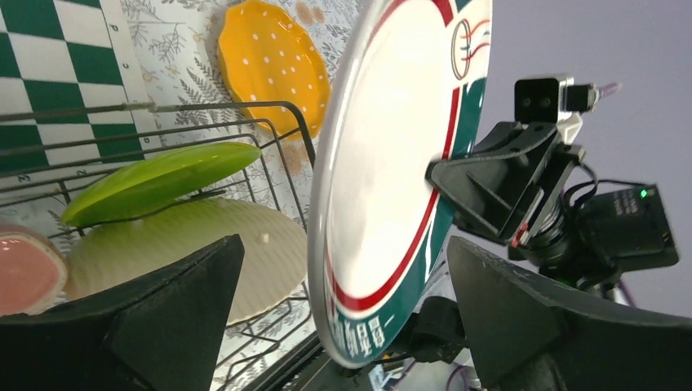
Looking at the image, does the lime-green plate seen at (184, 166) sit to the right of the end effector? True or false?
False.
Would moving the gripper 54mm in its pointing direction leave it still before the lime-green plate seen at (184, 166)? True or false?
True.
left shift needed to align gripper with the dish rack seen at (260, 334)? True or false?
True.
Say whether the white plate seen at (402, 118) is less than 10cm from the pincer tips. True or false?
True.
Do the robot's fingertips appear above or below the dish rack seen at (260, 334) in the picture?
Above.
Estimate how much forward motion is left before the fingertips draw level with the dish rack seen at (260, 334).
About 6.1cm.
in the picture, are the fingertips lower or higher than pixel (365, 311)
Higher.
